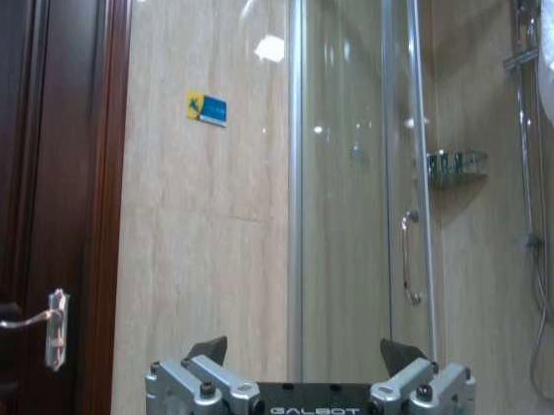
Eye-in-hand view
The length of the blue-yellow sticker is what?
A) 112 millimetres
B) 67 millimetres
A
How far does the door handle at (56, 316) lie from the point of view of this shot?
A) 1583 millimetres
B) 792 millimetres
B
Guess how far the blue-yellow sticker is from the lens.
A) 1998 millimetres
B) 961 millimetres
B
